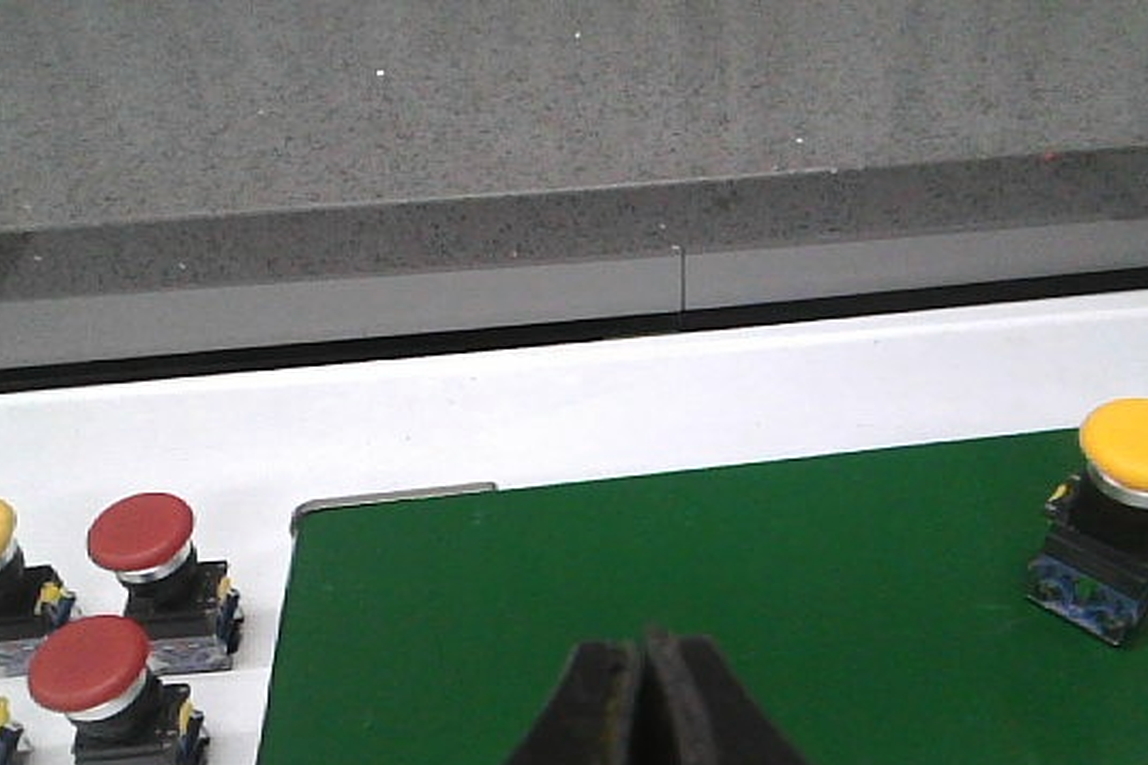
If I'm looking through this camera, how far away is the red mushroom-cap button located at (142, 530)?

Looks like 392 mm.

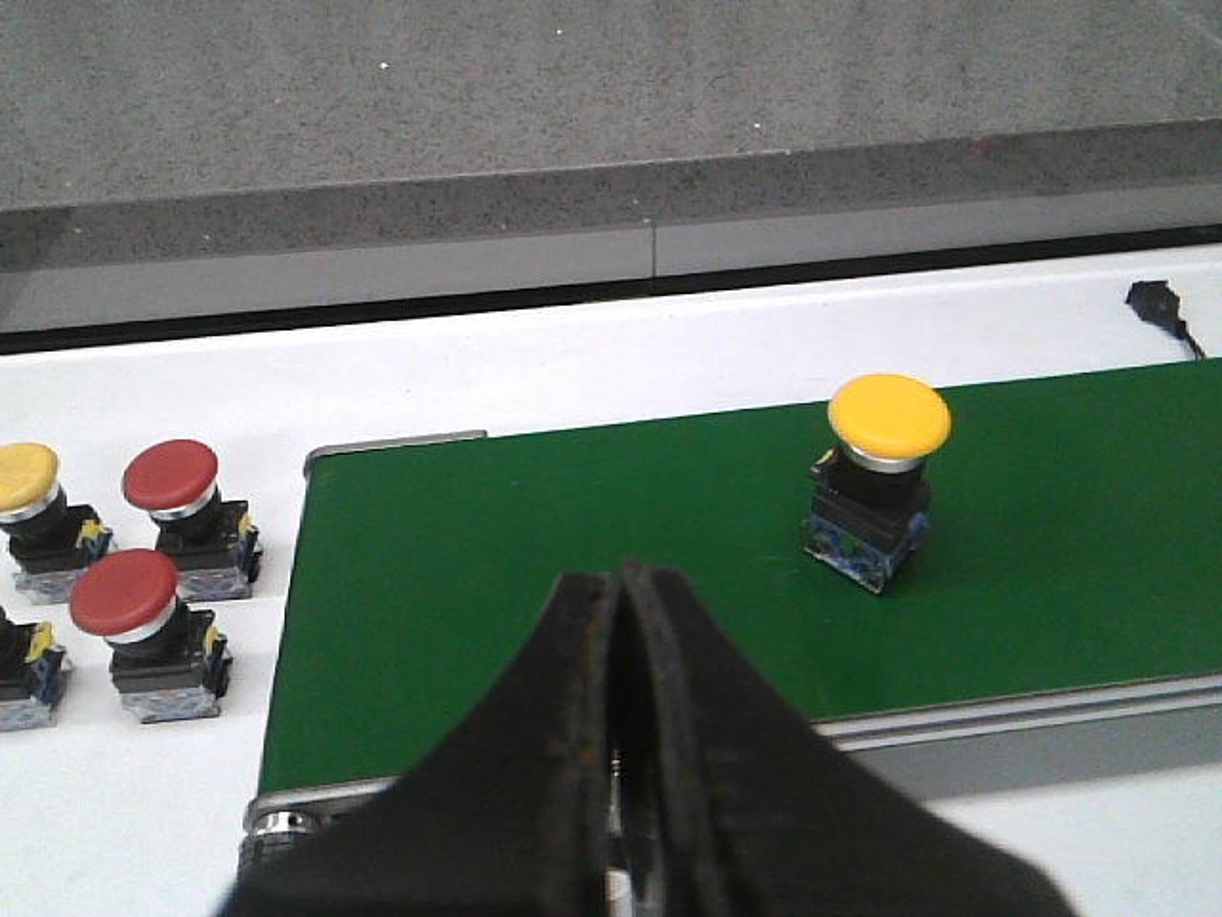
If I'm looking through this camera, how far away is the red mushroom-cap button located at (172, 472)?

Looks like 392 mm.

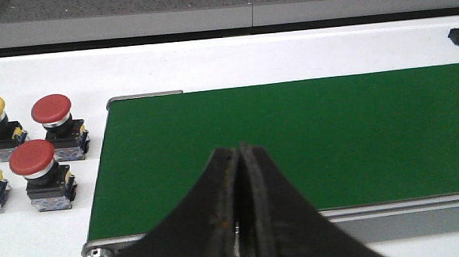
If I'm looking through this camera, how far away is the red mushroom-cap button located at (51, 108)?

Looks like 393 mm.

